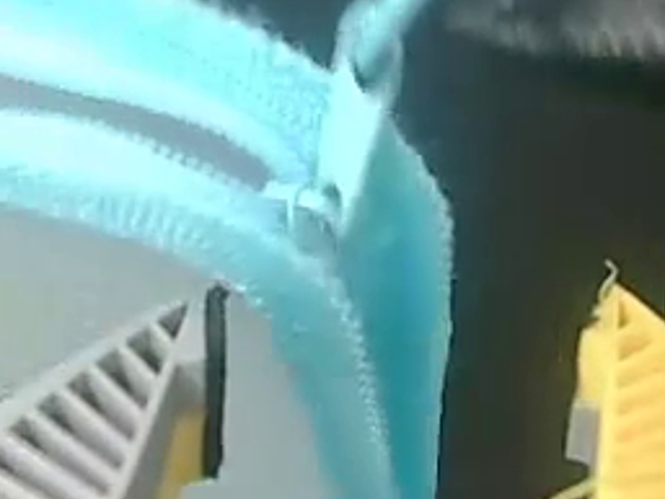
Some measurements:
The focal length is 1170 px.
Which one is closer up, the spot at pixel 578,104 or the spot at pixel 58,456? Reply in plain English.
The closer one is the spot at pixel 58,456.
distance camera the spot at pixel 469,166
Roughly is fine. Reply in plain English.
I'd estimate 0.39 metres.
What is the depth value of the spot at pixel 505,332? Roughly is fine. Reply in plain English.
Its depth is about 0.35 metres.
From the camera, how far is the spot at pixel 430,109? Roughly is fine. Reply in plain English.
The depth is 0.41 metres.
